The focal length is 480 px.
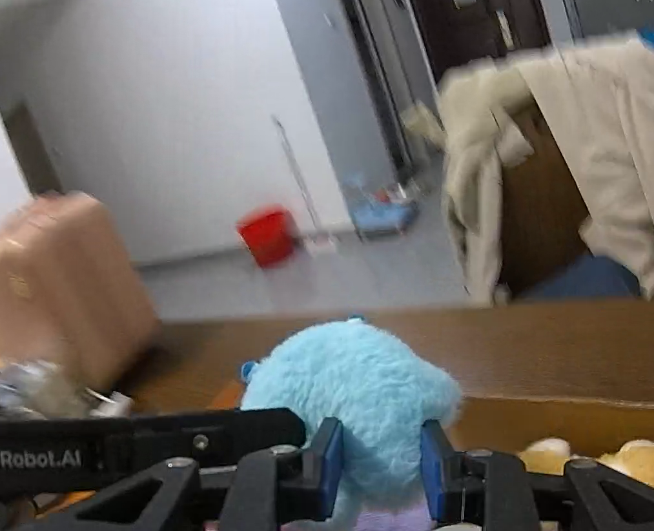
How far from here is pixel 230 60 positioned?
263.9 centimetres

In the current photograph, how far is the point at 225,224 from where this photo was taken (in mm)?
3289

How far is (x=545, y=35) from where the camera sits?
3.60 meters

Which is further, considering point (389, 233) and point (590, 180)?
point (389, 233)

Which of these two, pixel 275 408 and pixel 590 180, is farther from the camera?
pixel 590 180

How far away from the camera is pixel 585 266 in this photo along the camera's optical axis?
74.4cm

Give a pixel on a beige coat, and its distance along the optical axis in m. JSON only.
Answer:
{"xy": [592, 169], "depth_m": 0.753}

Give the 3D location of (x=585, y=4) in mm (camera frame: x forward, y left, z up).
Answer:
(2033, -1319, 1462)

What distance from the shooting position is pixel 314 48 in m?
2.67

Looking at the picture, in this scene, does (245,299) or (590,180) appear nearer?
(590,180)

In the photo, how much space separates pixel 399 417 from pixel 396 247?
248.8 cm

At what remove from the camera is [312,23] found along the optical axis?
2.67m

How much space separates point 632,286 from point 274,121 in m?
2.37

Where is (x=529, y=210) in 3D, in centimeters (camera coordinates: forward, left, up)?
(85.7, -38.1, 11.1)

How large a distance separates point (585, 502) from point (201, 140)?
319.7 cm

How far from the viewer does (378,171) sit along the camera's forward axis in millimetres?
3265

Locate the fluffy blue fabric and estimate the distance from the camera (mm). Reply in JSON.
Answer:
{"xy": [360, 401], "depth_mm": 138}

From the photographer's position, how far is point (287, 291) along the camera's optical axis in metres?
2.56

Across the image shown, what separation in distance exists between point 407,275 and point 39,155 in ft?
12.10
